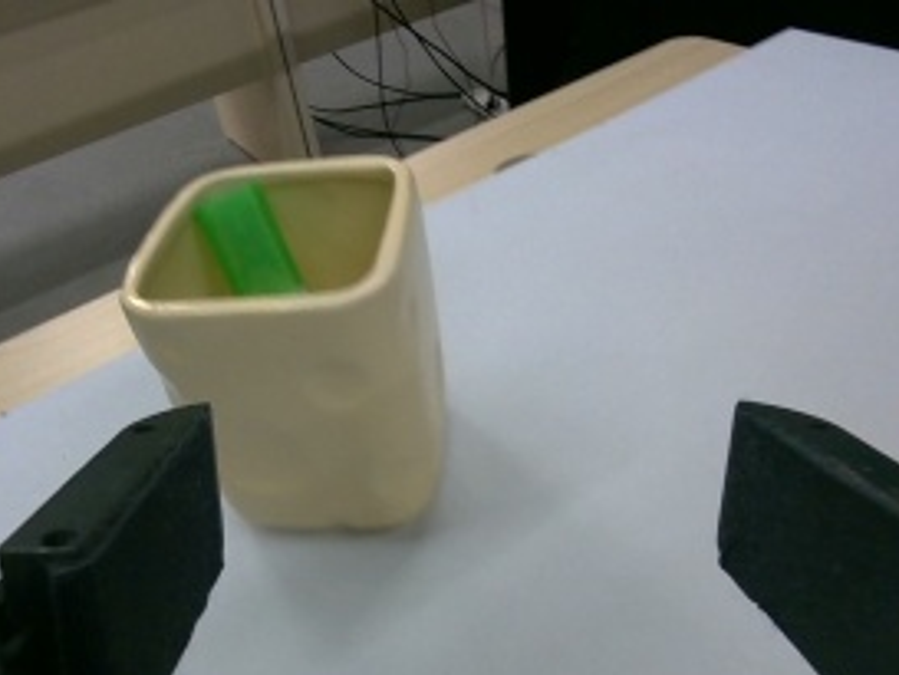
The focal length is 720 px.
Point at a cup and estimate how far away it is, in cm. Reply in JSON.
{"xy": [301, 396], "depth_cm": 21.6}
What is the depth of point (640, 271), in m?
0.38
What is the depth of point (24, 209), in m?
2.11
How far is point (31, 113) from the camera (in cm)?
143.4
